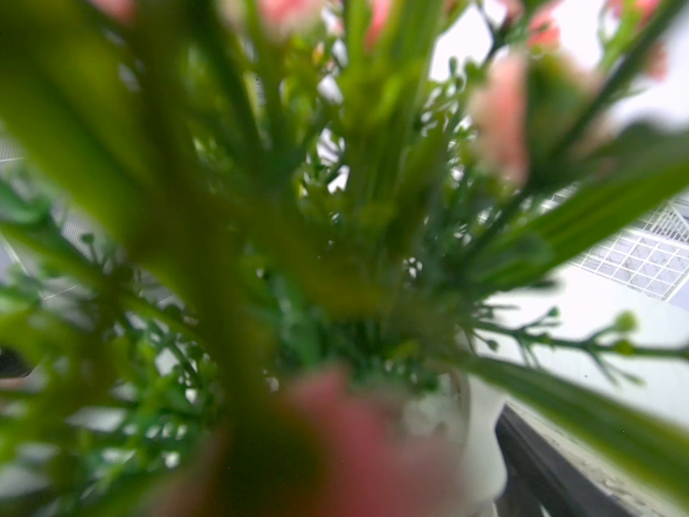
Prompt: From where this photo was taken, how far away is pixel (x=60, y=316), in inches?
Response: 2.0 in

Prompt: the depth at pixel (x=38, y=377), in inches?
Response: 2.0 in

Prompt: Determine the distance from pixel (x=677, y=494) to pixel (x=53, y=373). Answer in inches.
Response: 4.2 in

Prompt: how far away is pixel (x=134, y=458) from the camera in this shot
Answer in inches.
Response: 2.9 in

Prompt: Is distance camera to pixel (x=140, y=484) smaller than 5 in?
Response: Yes

Prompt: Give me the range from the camera to pixel (x=161, y=498). Answer in inches.
Response: 2.5 in

Prompt: camera to pixel (x=677, y=494) distance pls
Answer in inches.
Response: 1.9 in

Prompt: Roughly how far is pixel (x=60, y=316) from pixel (x=134, y=458) in the actual scene, in inches?
Response: 1.7 in

